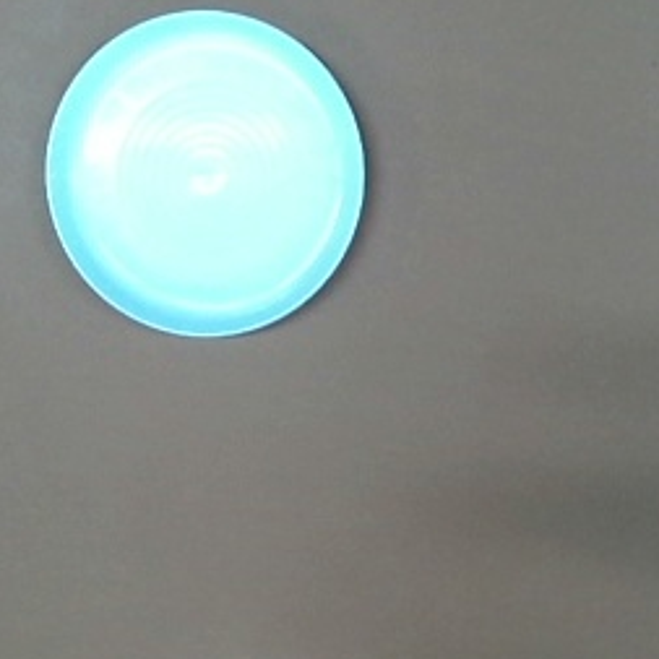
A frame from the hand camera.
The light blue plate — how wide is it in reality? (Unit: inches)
7.2 inches
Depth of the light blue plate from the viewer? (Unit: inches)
23.2 inches
